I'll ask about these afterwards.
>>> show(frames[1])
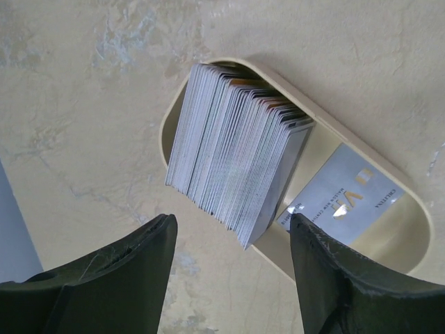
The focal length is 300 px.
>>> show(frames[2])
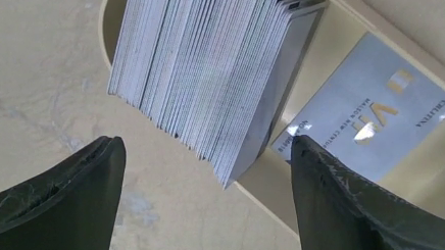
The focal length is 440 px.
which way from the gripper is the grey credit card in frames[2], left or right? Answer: Right
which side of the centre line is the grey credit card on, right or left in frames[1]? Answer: Right
